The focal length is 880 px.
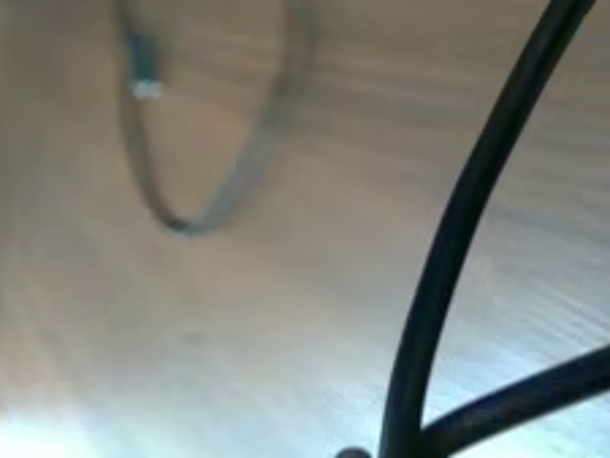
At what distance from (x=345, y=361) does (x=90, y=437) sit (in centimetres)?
27.5

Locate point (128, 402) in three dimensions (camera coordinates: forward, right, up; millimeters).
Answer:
(449, -85, -84)

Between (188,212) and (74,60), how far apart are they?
0.217m

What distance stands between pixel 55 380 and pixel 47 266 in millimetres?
74

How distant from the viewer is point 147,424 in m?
0.425

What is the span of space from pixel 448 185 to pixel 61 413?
0.395m

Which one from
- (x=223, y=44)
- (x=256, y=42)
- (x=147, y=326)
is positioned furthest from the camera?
(x=147, y=326)

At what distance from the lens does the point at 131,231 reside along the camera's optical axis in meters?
0.451

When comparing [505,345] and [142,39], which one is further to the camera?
[142,39]

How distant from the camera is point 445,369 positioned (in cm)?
23.0

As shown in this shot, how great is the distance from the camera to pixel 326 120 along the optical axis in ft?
0.938

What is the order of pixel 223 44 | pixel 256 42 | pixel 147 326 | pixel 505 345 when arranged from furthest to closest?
1. pixel 147 326
2. pixel 223 44
3. pixel 256 42
4. pixel 505 345

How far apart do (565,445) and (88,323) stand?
365mm

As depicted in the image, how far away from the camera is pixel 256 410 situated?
328 mm

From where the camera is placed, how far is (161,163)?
1.374 feet

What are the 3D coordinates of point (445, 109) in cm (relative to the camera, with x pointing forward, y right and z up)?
(23.1, 3.8, 3.2)

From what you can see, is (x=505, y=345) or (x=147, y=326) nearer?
(x=505, y=345)

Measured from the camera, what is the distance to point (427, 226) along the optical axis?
239 mm

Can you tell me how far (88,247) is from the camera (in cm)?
51.7

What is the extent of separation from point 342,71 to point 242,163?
0.077 meters

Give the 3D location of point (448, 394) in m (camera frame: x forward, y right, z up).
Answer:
(0.230, 0.038, -0.043)

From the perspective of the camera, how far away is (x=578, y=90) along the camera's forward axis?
19.0 centimetres
